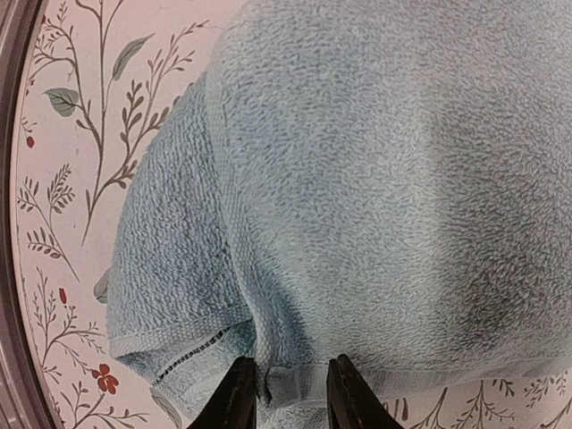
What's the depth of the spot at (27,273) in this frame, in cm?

12.8

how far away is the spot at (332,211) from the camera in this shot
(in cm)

9.2

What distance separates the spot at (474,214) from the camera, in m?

0.083

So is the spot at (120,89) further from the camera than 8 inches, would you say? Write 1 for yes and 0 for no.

0

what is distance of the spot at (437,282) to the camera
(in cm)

8.9

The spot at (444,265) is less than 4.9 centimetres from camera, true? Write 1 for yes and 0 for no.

0

